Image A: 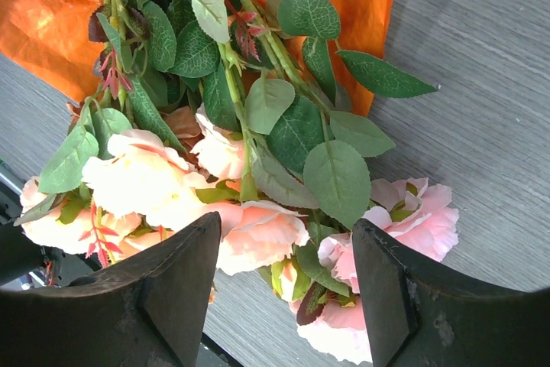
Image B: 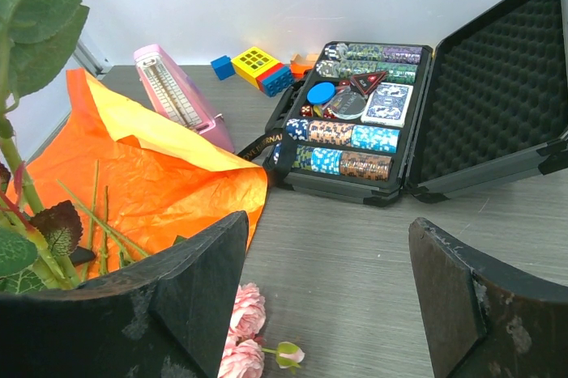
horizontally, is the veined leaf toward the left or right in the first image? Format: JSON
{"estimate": "right"}

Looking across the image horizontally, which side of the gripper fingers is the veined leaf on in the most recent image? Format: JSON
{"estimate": "left"}

